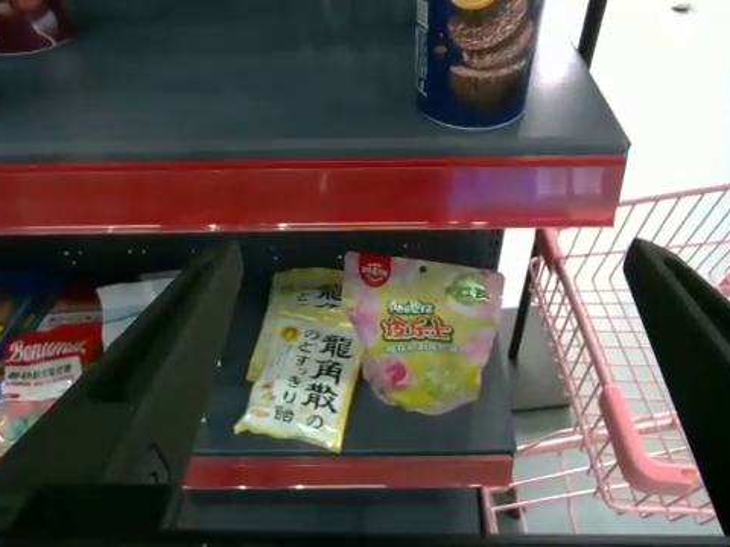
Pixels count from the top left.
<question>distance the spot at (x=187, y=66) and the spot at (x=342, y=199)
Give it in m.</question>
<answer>0.183</answer>
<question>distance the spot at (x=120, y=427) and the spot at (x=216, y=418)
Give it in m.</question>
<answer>0.590</answer>
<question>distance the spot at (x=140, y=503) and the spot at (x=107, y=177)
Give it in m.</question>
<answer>0.267</answer>
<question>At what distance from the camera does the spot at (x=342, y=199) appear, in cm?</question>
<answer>28.3</answer>
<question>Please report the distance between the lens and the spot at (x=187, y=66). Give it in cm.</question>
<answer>37.0</answer>
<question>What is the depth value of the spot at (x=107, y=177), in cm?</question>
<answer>28.7</answer>
